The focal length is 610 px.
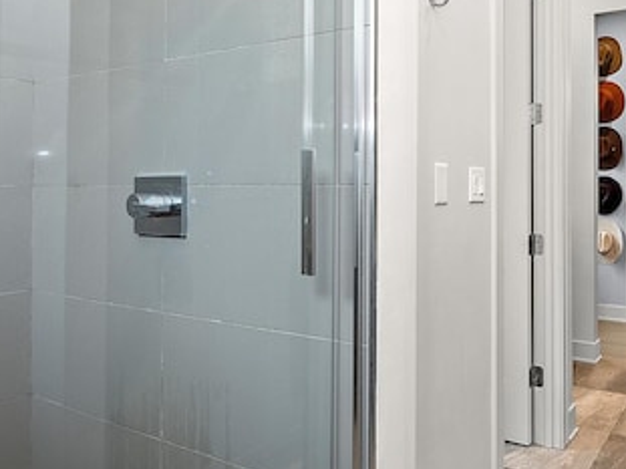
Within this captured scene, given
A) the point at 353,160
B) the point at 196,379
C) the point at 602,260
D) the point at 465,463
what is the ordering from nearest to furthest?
the point at 353,160 < the point at 196,379 < the point at 465,463 < the point at 602,260

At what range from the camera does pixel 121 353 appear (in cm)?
178

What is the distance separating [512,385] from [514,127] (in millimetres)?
1177

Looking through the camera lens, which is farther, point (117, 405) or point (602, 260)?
point (602, 260)

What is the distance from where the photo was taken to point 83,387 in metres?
1.87

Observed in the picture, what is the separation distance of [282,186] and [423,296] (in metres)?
0.52

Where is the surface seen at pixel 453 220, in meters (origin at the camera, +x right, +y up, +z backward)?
(0.42, 0.04, -1.77)

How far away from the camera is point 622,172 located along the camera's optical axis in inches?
183

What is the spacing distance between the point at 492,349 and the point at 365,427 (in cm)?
79

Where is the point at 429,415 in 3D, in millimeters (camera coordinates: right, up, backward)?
(331, -498, -1708)

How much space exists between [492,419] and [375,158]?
116cm

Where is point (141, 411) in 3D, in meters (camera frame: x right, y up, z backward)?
(-0.42, -0.45, -1.74)

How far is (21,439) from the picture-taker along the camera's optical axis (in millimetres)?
1935

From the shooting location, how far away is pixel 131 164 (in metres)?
1.68

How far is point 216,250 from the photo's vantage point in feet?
5.02

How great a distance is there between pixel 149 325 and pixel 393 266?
2.22 feet

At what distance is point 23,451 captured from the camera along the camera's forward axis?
6.37ft

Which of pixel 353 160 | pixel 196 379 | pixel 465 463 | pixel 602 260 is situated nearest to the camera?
pixel 353 160

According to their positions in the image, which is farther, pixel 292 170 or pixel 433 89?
pixel 433 89

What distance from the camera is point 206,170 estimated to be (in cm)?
151

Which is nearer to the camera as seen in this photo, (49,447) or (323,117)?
(323,117)

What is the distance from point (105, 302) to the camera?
1.79 metres

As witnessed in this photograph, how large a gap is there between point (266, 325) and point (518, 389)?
169cm
